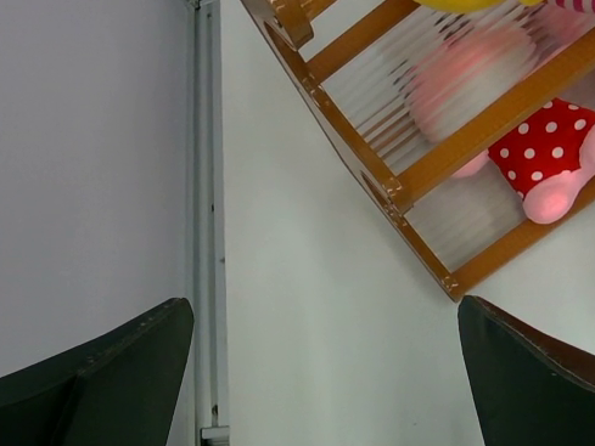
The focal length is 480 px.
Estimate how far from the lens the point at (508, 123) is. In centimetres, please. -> 29.5 cm
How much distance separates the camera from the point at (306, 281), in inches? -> 19.0 in
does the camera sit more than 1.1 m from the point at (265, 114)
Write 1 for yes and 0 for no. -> 0
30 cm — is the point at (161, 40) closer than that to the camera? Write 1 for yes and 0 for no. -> 0
